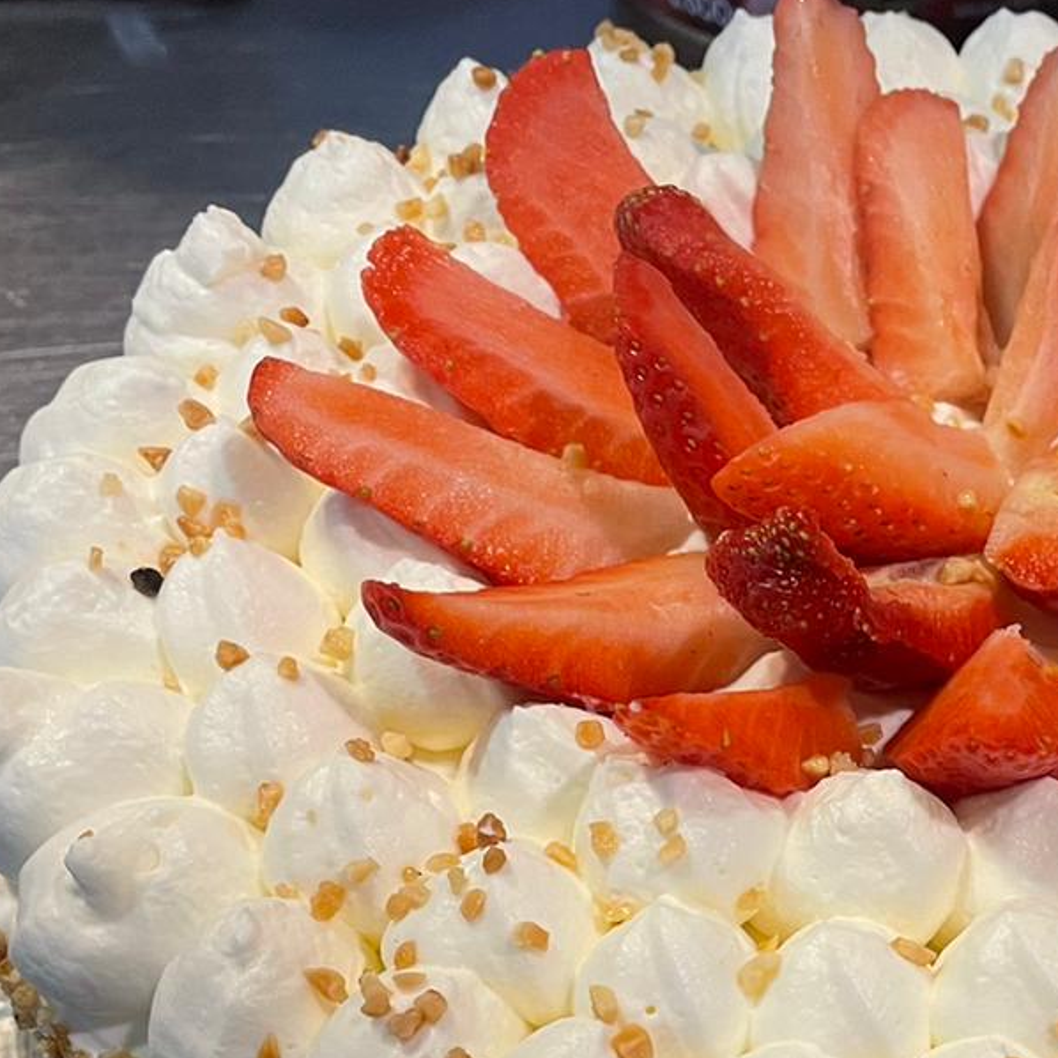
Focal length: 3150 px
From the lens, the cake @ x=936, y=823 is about 38.7 centimetres away.
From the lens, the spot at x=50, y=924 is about 39.3 centimetres away.
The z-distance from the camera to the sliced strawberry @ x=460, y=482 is 42.1 centimetres.
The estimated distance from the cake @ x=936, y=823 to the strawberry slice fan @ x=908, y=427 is 6.1 centimetres.
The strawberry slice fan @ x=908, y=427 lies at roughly 41.7 centimetres from the camera.
